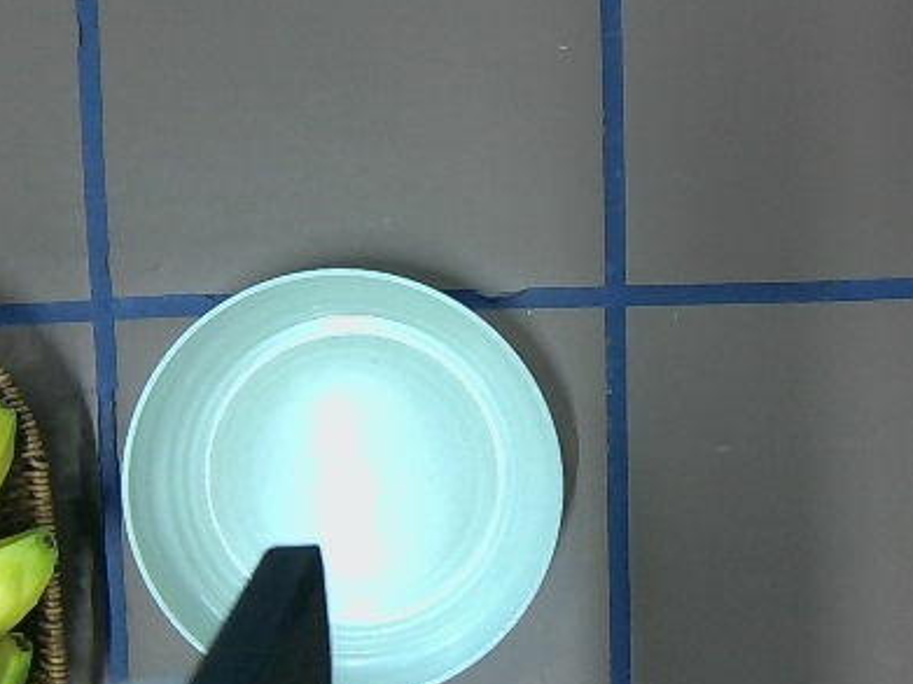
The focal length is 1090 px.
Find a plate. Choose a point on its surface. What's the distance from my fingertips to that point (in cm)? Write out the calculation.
Where the fingertips would meet: at (653, 568), depth ≈ 15.9 cm
Plate: at (339, 412), depth ≈ 50.8 cm
Ahead = object depth - fingertip depth = 50.8 - 15.9 = 34.9 cm
Right of the fingertips ≈ -12.1 cm
Down from the fingertips ≈ 1.2 cm
Total distance = √(ahead² + right² + down²) = √(34.9² + (-12.1)² + 1.2²) = 37.0 cm
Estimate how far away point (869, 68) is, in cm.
50.3
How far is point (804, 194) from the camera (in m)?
0.51
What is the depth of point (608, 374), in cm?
51.2
